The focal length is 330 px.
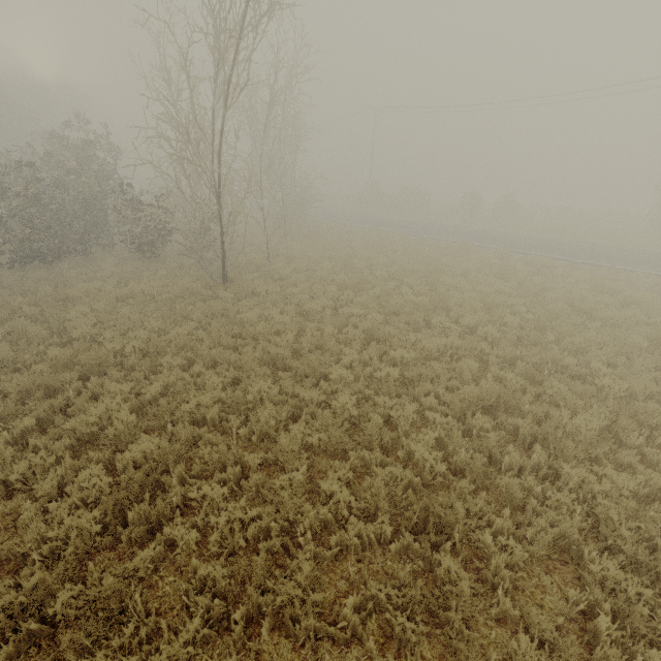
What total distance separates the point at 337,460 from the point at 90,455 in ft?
13.9

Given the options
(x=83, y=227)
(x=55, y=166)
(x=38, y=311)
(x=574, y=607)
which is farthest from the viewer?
(x=55, y=166)

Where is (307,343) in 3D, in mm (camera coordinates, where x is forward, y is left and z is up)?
(9305, 654, -363)

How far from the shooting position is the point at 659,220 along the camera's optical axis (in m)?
28.5

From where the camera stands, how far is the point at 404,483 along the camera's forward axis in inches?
190

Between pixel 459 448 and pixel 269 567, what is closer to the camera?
pixel 269 567

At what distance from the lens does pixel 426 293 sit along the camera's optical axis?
1302cm

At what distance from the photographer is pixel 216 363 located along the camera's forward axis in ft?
28.8

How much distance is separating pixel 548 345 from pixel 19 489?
12.0 m

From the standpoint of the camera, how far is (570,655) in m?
3.57

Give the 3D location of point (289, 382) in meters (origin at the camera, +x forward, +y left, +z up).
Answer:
(7.50, 0.93, -1.18)

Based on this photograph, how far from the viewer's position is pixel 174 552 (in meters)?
4.51

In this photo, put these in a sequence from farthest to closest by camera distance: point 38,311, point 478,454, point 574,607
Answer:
point 38,311, point 478,454, point 574,607

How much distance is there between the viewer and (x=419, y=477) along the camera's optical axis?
17.0 feet

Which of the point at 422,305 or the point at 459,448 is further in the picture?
the point at 422,305

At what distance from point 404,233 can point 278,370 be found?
760 inches

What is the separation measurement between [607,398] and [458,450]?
14.1 feet

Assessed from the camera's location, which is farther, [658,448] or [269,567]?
[658,448]

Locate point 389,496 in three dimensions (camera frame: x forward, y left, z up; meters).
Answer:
(4.88, -0.88, -2.45)

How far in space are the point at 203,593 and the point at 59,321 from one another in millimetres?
10062

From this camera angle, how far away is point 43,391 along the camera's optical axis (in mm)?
7250

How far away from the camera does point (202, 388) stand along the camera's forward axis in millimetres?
7168
